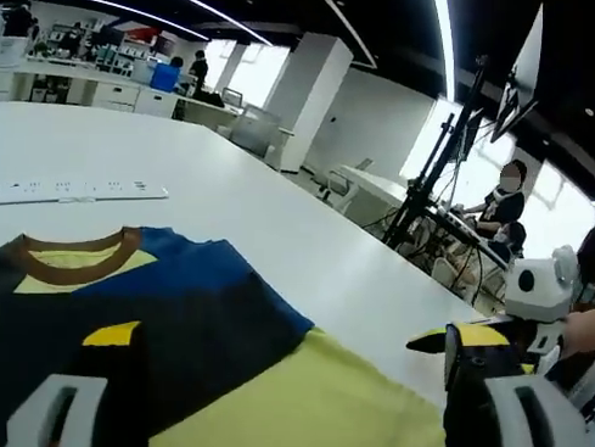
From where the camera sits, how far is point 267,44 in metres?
4.842

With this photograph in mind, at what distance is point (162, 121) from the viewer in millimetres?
752

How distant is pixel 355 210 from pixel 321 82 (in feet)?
8.410

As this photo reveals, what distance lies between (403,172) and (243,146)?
10.241ft

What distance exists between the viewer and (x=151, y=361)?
133 mm

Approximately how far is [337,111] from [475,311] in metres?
5.089

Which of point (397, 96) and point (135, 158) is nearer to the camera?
point (135, 158)

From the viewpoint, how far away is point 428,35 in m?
2.367

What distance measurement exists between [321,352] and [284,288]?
0.307 feet

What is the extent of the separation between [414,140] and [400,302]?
4.673 metres

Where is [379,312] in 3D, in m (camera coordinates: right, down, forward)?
(0.111, 0.121, 0.323)

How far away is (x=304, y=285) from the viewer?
1.014 feet

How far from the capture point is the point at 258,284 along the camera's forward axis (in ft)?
0.815

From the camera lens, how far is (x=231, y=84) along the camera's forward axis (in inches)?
210.06

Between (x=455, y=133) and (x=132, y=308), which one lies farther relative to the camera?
(x=455, y=133)

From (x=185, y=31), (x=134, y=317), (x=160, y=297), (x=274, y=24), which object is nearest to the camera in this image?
(x=134, y=317)

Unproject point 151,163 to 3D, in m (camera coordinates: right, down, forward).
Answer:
(-0.272, -0.110, 0.413)

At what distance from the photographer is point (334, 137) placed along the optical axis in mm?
4977

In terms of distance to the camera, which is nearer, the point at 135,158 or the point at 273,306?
the point at 273,306

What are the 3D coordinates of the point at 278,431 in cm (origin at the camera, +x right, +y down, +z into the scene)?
(-1.2, 13.9, 12.9)

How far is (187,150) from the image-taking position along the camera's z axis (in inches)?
22.79

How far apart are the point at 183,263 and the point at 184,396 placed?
136 mm

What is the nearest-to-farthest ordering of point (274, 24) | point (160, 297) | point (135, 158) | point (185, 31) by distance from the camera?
point (160, 297)
point (135, 158)
point (274, 24)
point (185, 31)
